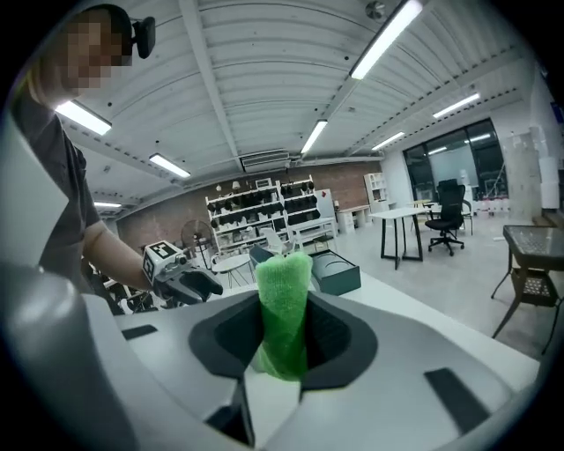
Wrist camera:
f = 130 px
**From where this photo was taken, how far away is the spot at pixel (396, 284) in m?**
1.23 m

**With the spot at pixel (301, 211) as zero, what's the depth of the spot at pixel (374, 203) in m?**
0.64 m

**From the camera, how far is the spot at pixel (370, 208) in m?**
4.58 m

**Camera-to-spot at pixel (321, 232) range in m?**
2.55 m

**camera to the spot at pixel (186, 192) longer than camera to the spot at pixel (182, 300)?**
yes

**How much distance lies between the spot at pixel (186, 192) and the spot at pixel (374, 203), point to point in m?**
6.63 m

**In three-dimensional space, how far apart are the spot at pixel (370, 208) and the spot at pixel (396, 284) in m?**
4.11 m

